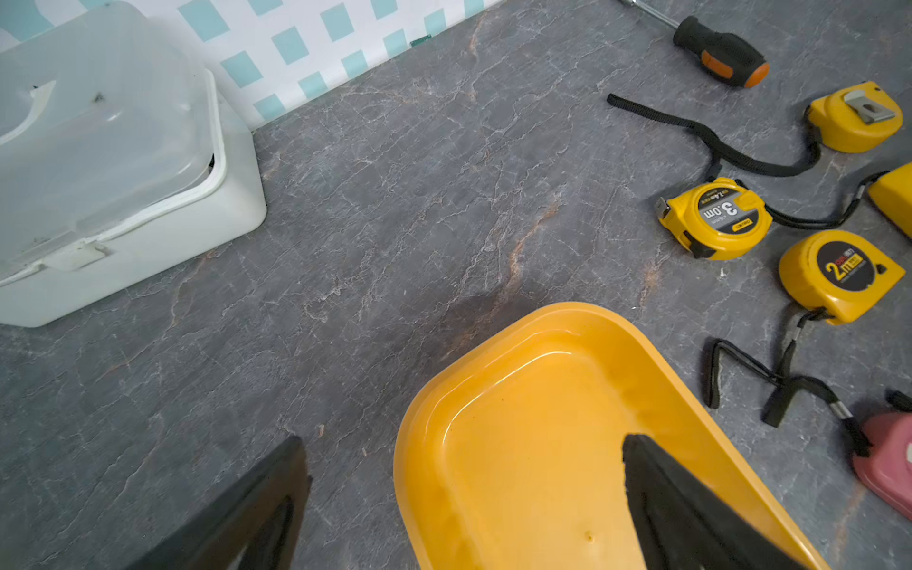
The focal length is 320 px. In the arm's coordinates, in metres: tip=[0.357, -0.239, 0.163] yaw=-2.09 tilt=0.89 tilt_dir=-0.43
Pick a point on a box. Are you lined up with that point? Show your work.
Box: at (542, 445)
Where the gripper would land if it went straight down: (483, 439)
Error right in the image ≈ 0.041 m
Error up in the image ≈ -0.004 m
Image right, in the arm's axes = (cos(yaw), sin(yaw)) = (cos(-2.09), sin(-2.09)) = (-0.496, -0.868)
Image up, in the arm's axes = (-sin(yaw), cos(yaw)) = (0.868, -0.496)
Move = error right * image right + error up * image up = 0.041 * (-0.496, -0.868) + (-0.004) * (0.868, -0.496) = (-0.024, -0.034) m
Goal = tip + move = (0.357, -0.239) + (-0.024, -0.034) = (0.333, -0.273) m
Distance to move = sqrt((-0.024)^2 + (-0.034)^2) = 0.042 m
Lined up (within 0.02 m)? 0.042 >= 0.02, so no
